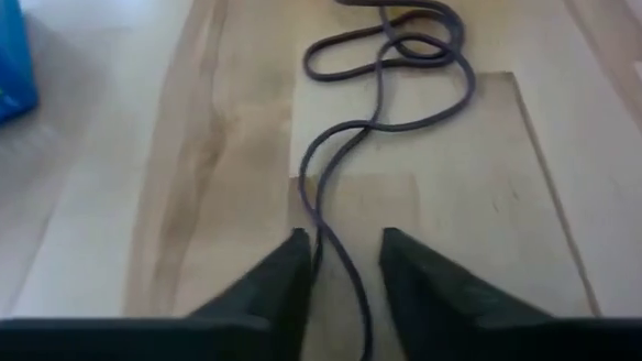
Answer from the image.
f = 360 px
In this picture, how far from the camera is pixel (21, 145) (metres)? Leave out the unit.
0.132
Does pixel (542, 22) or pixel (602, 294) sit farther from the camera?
pixel (542, 22)
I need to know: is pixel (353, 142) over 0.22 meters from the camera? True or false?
False.
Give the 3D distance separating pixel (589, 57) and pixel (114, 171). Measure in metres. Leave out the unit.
0.168
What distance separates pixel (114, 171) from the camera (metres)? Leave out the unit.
0.122
